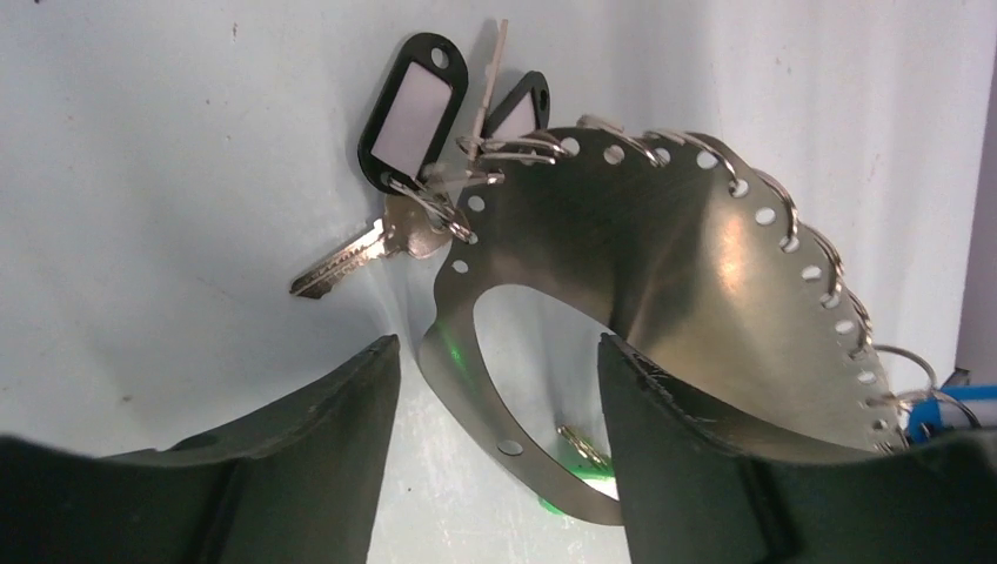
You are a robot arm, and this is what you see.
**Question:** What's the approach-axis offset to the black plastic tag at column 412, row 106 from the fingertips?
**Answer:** 50 millimeters.

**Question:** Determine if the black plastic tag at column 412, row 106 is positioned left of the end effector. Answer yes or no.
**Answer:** Yes.

